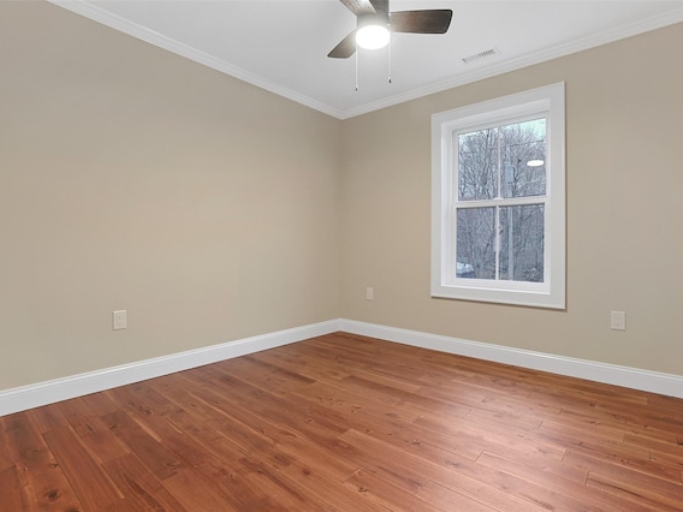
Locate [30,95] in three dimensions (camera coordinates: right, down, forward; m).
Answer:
(-1.87, -0.97, 2.18)

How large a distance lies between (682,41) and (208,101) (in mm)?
3416

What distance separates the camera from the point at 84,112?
7.79 feet

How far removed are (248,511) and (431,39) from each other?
3032mm

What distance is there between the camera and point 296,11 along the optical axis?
2.35 m

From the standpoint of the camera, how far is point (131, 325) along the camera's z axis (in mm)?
2595

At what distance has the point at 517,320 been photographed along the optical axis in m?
2.94

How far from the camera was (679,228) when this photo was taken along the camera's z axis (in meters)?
2.28

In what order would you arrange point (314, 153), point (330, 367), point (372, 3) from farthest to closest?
1. point (314, 153)
2. point (330, 367)
3. point (372, 3)

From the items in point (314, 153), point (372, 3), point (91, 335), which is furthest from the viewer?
point (314, 153)

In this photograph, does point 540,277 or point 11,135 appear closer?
point 11,135

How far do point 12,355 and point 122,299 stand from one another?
0.63m

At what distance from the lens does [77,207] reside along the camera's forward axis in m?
2.35

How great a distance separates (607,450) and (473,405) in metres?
0.69

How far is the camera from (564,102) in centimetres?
269

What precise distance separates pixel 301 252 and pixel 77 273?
195 cm

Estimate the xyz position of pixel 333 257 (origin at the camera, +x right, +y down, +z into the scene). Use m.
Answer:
(-0.09, 0.02, 4.17)

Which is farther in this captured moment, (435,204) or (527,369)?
(435,204)

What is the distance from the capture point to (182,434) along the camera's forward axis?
188 centimetres

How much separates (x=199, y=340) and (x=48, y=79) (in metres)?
2.03

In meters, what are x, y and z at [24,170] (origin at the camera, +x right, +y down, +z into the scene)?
(-1.88, -0.51, 2.16)

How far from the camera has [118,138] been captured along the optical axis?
2520 mm

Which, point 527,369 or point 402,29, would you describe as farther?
point 527,369
